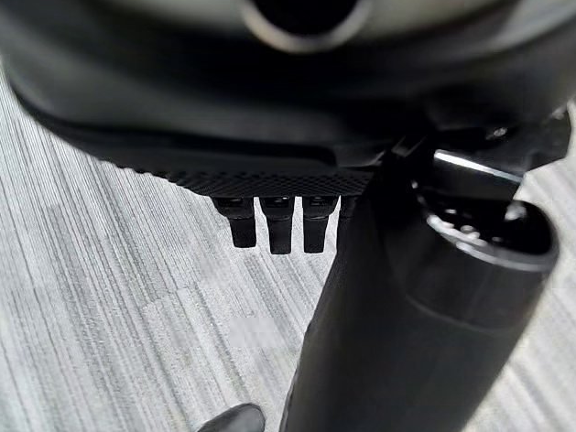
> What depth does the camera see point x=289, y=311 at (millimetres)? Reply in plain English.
Point x=289, y=311 lies at roughly 622 millimetres from the camera.
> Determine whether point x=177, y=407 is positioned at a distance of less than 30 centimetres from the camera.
No.
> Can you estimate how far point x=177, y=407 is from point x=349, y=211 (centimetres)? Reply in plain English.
From point x=349, y=211 to point x=177, y=407 it is 59.6 centimetres.
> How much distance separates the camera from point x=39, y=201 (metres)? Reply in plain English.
The camera sees point x=39, y=201 at a depth of 0.634 metres.
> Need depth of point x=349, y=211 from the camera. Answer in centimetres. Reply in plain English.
The z-distance from the camera to point x=349, y=211 is 12.1 centimetres.
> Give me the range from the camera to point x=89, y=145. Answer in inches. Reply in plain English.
The depth of point x=89, y=145 is 2.6 inches.
